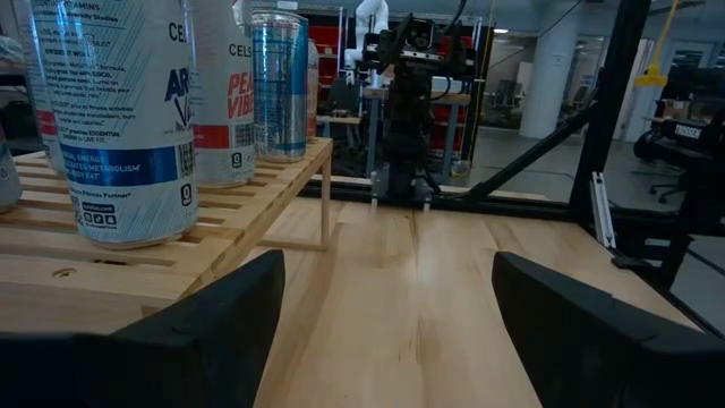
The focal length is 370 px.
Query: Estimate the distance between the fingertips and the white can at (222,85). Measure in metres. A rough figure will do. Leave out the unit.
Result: 0.21
